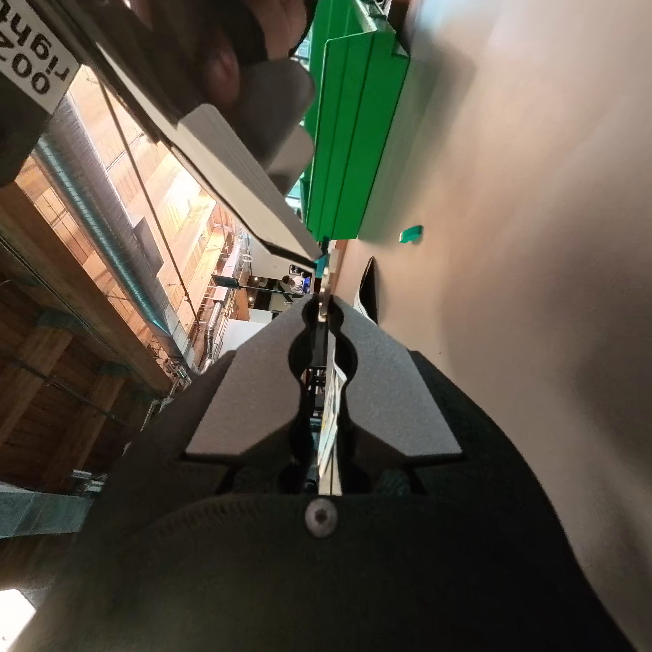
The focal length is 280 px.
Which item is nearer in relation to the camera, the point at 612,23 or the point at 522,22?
the point at 612,23

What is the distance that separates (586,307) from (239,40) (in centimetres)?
15.3

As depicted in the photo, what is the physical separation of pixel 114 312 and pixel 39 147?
1719mm

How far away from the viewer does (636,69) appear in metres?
0.082

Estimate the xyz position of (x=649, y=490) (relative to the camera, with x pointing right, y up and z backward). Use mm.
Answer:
(77, -39, -66)

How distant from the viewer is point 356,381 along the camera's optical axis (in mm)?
84

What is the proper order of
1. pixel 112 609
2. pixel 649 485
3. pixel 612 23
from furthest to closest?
1. pixel 612 23
2. pixel 649 485
3. pixel 112 609

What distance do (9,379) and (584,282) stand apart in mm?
3950

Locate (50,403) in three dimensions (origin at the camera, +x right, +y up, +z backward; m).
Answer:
(-3.133, -0.880, -3.212)

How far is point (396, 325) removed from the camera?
0.257 meters

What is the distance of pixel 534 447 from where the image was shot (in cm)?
9.9

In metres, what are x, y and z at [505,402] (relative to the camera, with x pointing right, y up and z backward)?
(0.074, -0.031, -0.115)

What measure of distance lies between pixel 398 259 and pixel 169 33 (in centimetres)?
22.2

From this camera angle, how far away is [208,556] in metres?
0.045

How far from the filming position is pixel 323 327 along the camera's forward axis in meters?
2.469

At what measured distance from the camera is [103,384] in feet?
12.775

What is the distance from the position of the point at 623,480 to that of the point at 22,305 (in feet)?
13.287

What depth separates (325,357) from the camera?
90.56 inches

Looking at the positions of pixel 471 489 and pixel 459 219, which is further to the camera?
pixel 459 219

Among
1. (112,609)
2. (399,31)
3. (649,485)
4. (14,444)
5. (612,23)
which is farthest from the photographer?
(14,444)

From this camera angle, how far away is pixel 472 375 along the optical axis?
0.455ft

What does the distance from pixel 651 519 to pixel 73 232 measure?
4469mm

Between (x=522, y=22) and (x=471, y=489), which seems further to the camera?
(x=522, y=22)
